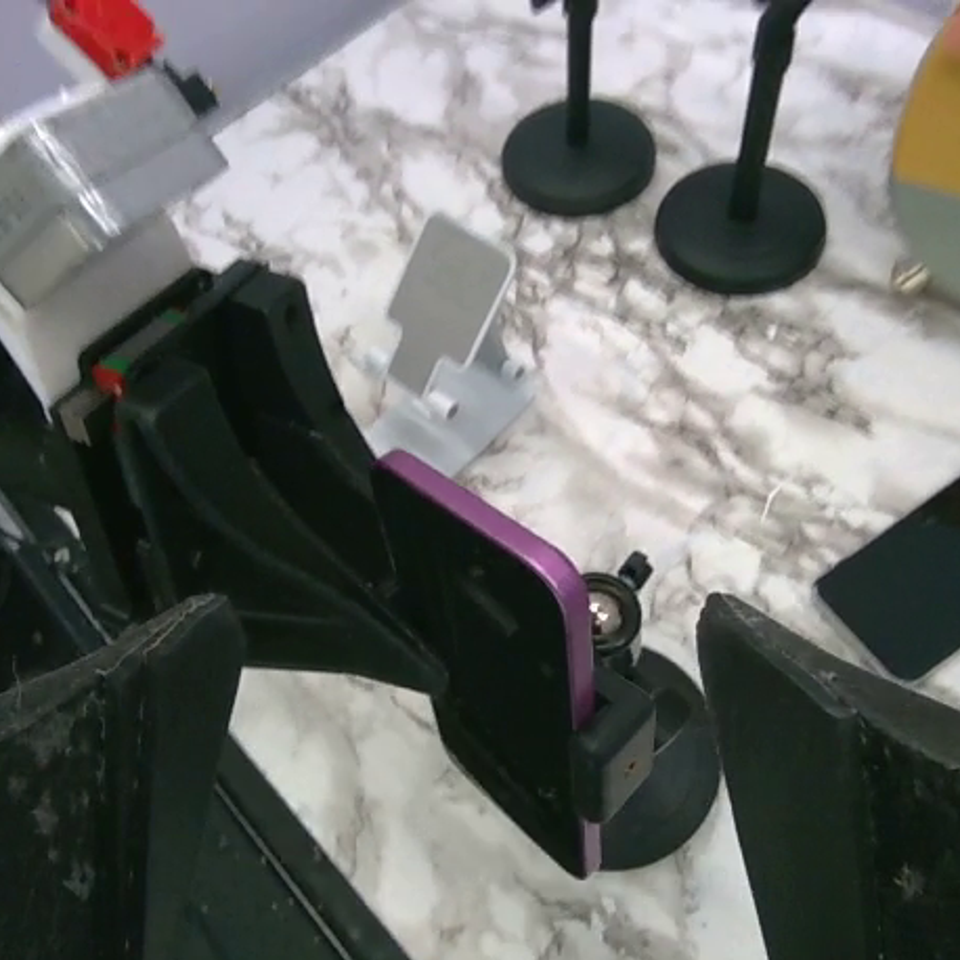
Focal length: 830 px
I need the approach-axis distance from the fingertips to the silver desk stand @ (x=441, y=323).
276 mm.
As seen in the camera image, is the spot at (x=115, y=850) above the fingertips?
No.
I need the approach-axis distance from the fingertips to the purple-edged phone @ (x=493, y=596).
31 mm.
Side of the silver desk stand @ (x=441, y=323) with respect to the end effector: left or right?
Left.
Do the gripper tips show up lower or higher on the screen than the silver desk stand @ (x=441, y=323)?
Lower.
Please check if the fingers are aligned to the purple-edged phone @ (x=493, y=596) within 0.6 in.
No.
